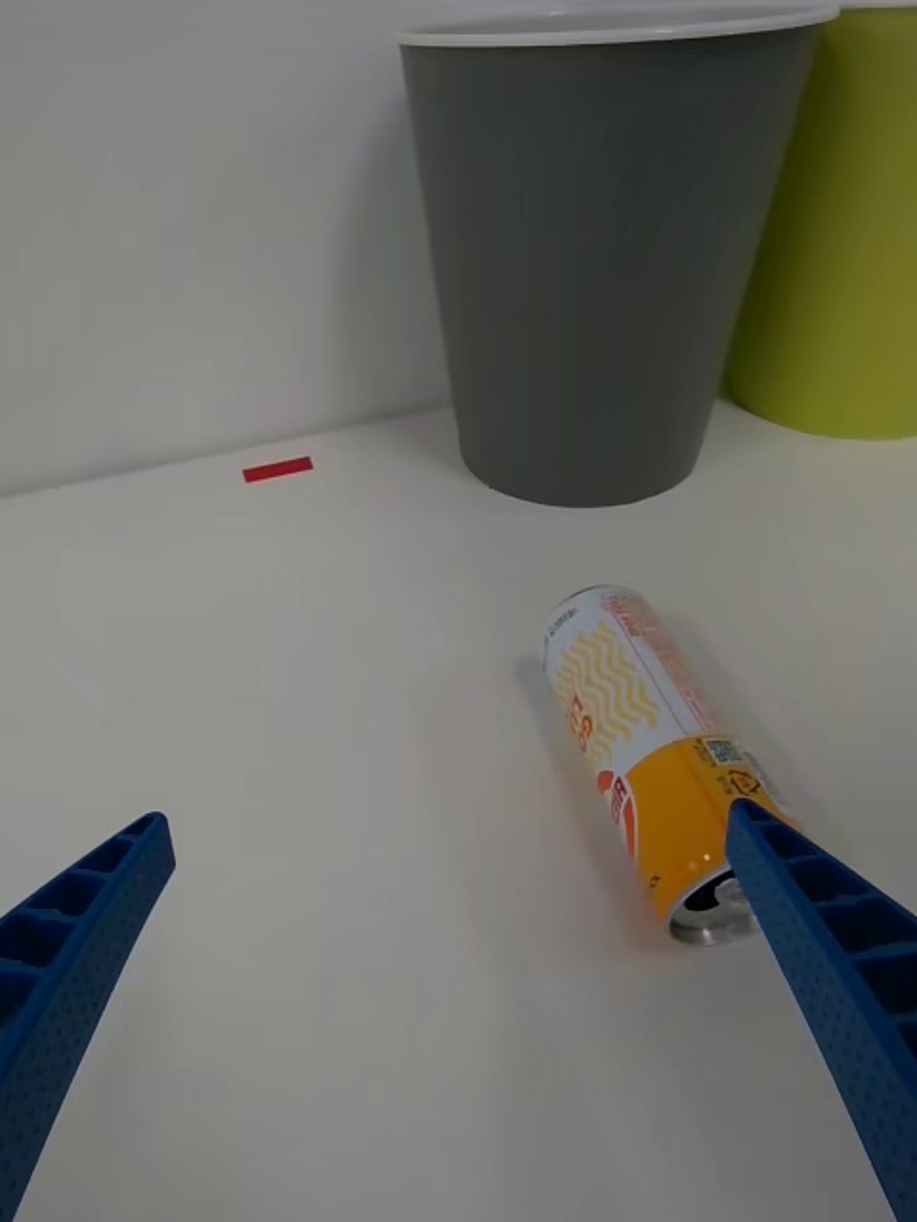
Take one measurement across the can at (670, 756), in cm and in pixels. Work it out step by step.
True size ≈ 4.9 cm
Edges: (599, 792), (723, 730)
Size in the image = √((723 − 599)² + (792 − 730)²) = 139 px
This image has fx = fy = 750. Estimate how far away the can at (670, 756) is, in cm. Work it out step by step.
Depth = focal length × true size / size in the image = 750 × 4.9 / 139 = 26.4 cm
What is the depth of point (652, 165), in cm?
31.9
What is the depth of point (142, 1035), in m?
0.235
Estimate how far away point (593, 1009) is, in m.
0.234
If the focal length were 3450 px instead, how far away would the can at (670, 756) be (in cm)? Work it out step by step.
Depth = focal length × true size / size in the image = 3450 × 4.9 / 139 = 121.6 cm
